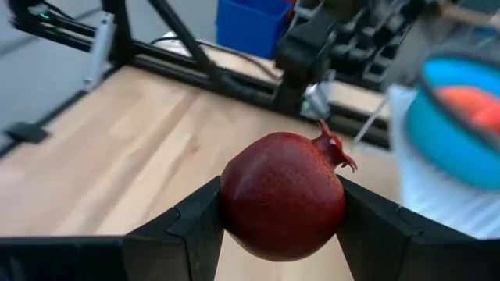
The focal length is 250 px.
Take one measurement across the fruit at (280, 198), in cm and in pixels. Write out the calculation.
Actual size ≈ 4.9 cm
Opposite edges: (234, 237), (342, 149)
Size in pixels = sqrt((342 - 234)^2 + (237 - 149)^2) = 139 px
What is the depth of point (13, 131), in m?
0.382
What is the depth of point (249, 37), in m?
1.994
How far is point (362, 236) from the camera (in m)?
0.076
